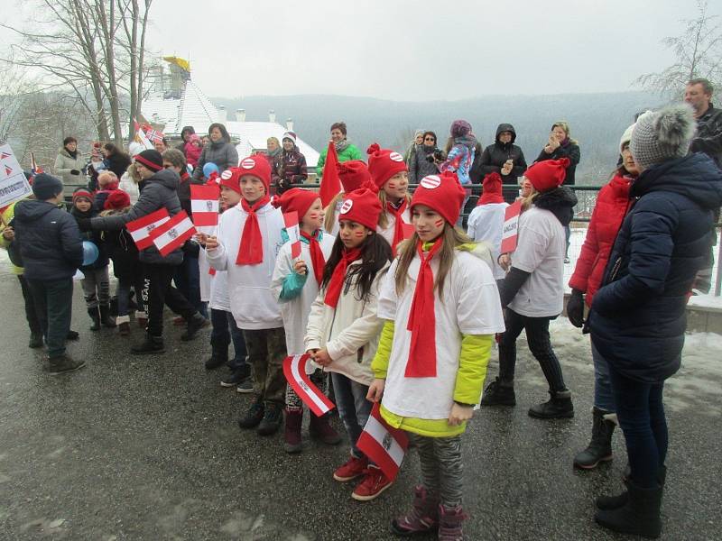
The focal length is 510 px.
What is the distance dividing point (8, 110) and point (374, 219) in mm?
32871

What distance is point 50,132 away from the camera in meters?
33.8

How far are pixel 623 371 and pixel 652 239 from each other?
0.66 m

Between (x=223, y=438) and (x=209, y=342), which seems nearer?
(x=223, y=438)

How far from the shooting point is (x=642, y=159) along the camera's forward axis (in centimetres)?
238

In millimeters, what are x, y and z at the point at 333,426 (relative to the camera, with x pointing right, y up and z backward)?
(-209, -1180, -3857)

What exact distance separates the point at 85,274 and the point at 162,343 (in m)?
1.65

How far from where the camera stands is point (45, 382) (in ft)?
15.6

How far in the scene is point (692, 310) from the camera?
545 cm

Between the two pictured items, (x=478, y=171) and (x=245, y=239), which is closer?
(x=245, y=239)

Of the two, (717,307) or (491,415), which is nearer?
(491,415)

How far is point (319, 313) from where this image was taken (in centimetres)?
306

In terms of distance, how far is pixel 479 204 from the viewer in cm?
529

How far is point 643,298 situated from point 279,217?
8.30 ft

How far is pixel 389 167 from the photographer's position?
391 centimetres

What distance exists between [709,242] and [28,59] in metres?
24.9

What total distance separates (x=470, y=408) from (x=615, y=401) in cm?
84

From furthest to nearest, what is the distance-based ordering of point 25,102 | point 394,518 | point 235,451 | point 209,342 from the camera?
point 25,102, point 209,342, point 235,451, point 394,518

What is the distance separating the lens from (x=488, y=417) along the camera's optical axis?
153 inches

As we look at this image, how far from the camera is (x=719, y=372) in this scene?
455cm

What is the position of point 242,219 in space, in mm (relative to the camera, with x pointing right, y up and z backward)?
(-892, 383, -3822)

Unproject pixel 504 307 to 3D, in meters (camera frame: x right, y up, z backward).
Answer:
(1.08, -0.28, -3.85)

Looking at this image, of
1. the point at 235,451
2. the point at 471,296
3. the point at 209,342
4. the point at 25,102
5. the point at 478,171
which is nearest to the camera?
the point at 471,296
